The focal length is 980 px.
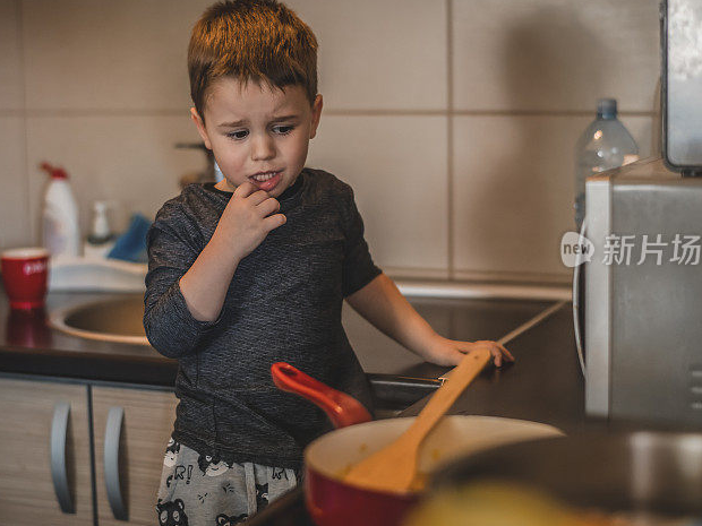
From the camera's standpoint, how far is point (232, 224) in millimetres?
1058

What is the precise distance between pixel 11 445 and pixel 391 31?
933 millimetres

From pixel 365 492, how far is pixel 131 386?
0.86 m

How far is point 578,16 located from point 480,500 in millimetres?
1346

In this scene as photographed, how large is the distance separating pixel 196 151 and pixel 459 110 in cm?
52

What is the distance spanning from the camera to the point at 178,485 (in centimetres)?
116

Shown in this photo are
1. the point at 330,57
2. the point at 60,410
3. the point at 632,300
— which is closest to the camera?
the point at 632,300

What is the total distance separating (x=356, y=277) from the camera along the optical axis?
1.29 meters

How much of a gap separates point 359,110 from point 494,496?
141 cm

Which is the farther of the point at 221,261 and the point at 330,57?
the point at 330,57

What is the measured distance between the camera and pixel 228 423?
3.79 feet

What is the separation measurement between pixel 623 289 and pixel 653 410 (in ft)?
0.35

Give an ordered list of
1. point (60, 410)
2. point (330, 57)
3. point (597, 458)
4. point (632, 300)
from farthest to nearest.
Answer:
point (330, 57) > point (60, 410) > point (632, 300) > point (597, 458)

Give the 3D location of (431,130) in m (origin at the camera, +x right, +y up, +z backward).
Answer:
(0.14, 0.24, -1.74)

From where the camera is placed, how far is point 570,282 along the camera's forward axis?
1689 mm

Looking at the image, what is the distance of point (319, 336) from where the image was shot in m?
1.19

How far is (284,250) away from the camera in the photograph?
1.19 meters

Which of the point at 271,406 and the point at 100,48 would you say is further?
the point at 100,48

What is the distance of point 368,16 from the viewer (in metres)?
1.74

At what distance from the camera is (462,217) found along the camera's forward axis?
175cm

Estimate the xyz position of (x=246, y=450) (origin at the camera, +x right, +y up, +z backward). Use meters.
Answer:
(-0.12, -0.22, -1.14)

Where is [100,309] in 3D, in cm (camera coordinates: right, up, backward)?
(-45, -8, -175)
